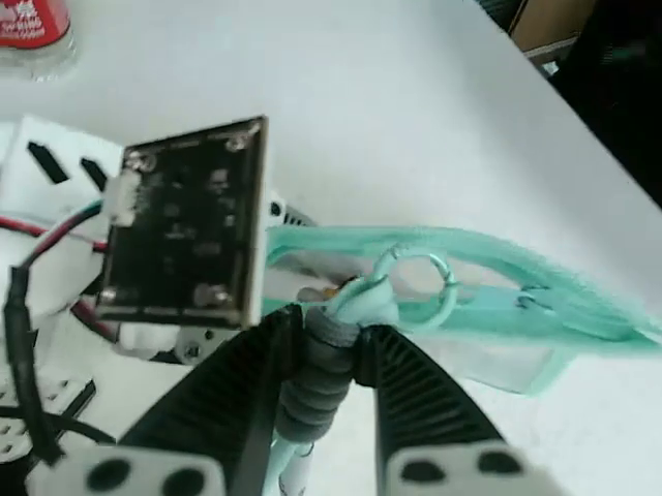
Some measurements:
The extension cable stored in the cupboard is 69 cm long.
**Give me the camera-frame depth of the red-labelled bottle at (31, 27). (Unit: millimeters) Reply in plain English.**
364 millimetres or so.

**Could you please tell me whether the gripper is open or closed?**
Closed around an object

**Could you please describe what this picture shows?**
A robot gripper with black fingers holds a grey ribbed piece beside a teal zippered pouch on a white surface, with a circuit board and wires to the left.

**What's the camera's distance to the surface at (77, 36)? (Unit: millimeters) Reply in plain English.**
Around 429 millimetres.

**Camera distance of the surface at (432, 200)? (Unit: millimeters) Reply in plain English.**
Approximately 445 millimetres.

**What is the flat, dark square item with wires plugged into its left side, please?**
It is a circuit board.

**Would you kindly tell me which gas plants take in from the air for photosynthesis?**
Plants take in carbon dioxide for photosynthesis.

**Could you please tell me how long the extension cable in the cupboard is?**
69 cm

